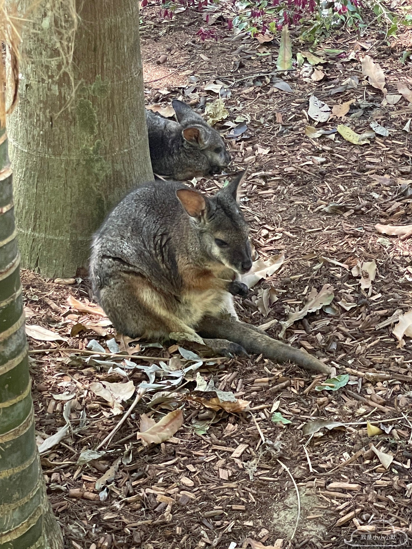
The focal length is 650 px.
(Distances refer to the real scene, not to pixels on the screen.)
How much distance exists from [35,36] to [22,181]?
1033 mm

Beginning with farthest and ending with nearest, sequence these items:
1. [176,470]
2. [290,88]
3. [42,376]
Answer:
[290,88], [42,376], [176,470]

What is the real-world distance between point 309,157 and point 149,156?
1538mm

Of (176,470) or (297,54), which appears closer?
(176,470)

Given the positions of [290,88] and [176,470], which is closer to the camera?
[176,470]

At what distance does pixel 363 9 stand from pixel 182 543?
7.09m

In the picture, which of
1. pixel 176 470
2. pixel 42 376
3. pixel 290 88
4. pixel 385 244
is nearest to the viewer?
pixel 176 470

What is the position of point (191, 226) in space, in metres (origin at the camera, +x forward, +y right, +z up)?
(4.32, -0.10, 0.32)

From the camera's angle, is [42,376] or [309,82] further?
[309,82]

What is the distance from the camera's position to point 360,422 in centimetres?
327

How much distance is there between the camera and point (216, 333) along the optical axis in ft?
13.9

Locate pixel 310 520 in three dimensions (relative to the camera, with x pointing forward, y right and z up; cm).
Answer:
(274, 44, -105)

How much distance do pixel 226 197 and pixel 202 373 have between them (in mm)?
1185

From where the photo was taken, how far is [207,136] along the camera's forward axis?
642 centimetres

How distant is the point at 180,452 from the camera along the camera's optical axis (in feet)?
10.5

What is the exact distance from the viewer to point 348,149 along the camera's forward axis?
5.84 metres

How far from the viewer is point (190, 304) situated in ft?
14.5

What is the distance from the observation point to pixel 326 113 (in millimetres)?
6277

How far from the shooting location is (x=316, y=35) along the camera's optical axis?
7555mm

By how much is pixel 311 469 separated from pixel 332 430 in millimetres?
301

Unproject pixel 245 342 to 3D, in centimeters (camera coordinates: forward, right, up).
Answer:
(399, 24, -42)

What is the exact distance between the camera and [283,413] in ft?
11.2

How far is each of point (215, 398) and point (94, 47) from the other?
7.62 feet
